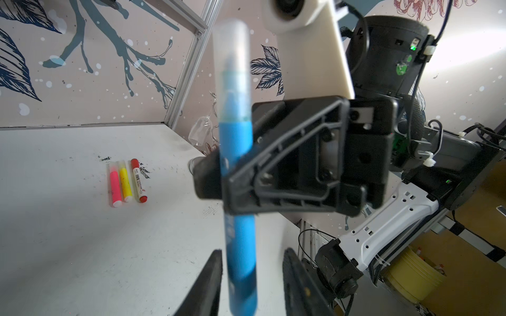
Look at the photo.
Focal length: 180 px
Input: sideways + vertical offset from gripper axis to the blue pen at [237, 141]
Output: Move 0.6 centimetres to the left and 5.9 centimetres up.
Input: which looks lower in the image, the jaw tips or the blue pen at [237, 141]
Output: In the image, the jaw tips appear lower than the blue pen at [237, 141].
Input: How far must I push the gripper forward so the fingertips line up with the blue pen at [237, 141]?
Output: Still 0.6 centimetres.
